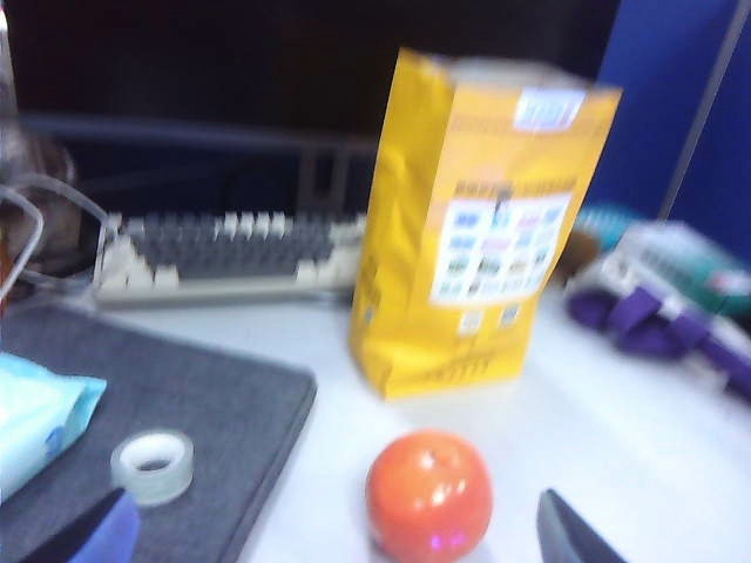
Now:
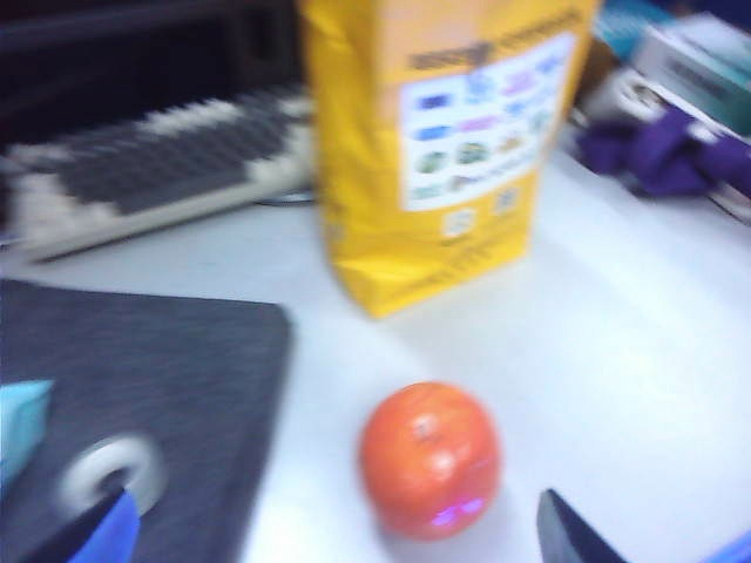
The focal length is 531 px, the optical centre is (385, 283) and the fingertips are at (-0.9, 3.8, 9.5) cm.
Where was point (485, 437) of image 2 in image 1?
[479, 478]
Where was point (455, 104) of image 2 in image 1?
[484, 225]
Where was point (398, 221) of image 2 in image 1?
[424, 310]
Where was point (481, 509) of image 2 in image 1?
[466, 547]
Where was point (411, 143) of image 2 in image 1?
[446, 247]
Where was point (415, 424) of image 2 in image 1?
[423, 455]
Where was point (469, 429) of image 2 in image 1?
[467, 468]
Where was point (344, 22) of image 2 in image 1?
[409, 157]
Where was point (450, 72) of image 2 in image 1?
[485, 199]
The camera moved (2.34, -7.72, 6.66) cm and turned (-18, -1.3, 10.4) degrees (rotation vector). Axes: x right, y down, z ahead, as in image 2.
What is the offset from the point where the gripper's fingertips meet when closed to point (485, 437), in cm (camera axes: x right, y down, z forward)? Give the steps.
Match in image 1: (479, 478)
Lens distortion: small
Corrected for the turn = (479, 478) rotated by (18, 1.3, -10.4) degrees = (503, 285)
Parallax in y = 285 - 437 = -152 px
Pixels from centre = 285 - 283 = 2 px
Depth = (focal length × move down - pixels from centre × move ahead) / parallax = (531 × (-7.72) - 2 × 6.66) / (-152) = (-4099.32 - 13.32) / (-152) = -4112.64 / (-152) = 27.1 cm
Right of the camera = (x - centre x) × depth / focal length = (485 - 385) × 27.1 / 531 = 5.1 cm
Down from the camera = (y - centre y) × depth / focal length = (437 - 283) × 27.1 / 531 = 7.9 cm
Offset = (right, down, depth) - fingertips = (5.1, 7.9, 27.1) - (-0.9, 3.8, 9.5) = (6.0, 4.1, 17.6) cm
If I closed now, would that point be between the fingertips? no
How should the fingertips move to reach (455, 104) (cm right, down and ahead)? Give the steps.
Match in image 1: (484, 225)
Lens distortion: small
Corrected for the turn = (484, 225) rotated by (18, 1.3, -10.4) degrees = (477, 23)
Parallax in y = 23 - 104 = -81 px
Pixels from centre = 23 - 283 = -260 px
Depth = (focal length × move down - pixels from centre × move ahead) / parallax = (531 × (-7.72) - (-260) × 6.66) / (-81) = (-4099.32 - (-1731.6)) / (-81) = -2367.72 / (-81) = 29.2 cm
Right of the camera = (x - centre x) × depth / focal length = (455 - 385) × 29.2 / 531 = 3.8 cm
Down from the camera = (y - centre y) × depth / focal length = (104 - 283) × 29.2 / 531 = -9.8 cm
Offset = (right, down, depth) - fingertips = (3.8, -9.8, 29.2) - (-0.9, 3.8, 9.5) = (4.7, -13.6, 19.7) cm
If I closed now, would that point be between the fingertips? no
